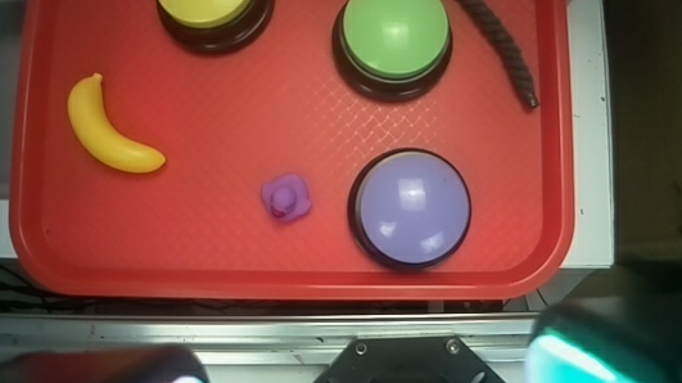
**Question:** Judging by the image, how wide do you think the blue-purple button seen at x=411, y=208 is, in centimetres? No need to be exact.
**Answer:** About 8 cm

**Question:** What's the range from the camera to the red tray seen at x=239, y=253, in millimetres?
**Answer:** About 299 mm

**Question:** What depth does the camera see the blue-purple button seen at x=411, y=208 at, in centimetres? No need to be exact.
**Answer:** About 28 cm

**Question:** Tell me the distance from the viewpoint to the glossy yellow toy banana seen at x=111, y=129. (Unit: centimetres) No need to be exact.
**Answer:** About 29 cm

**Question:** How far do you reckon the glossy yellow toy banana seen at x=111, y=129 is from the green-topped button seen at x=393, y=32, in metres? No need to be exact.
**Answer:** About 0.21 m

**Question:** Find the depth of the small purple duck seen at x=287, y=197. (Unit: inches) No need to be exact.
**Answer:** About 11 in

